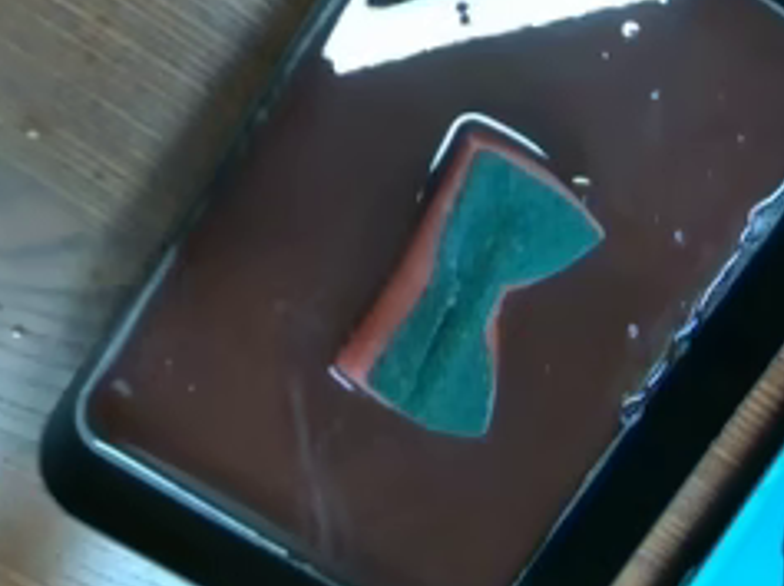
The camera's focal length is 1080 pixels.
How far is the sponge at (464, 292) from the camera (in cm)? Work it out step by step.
True size ≈ 9.9 cm
Endpoints: (395, 410), (541, 165)
Size in the image = √((541 - 395)² + (410 - 165)²) = 285 px
Depth = focal length · true size / size in the image = 1080 · 9.9 / 285 = 37.5 cm
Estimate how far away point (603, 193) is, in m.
0.368
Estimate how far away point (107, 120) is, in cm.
36.1
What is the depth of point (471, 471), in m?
0.381
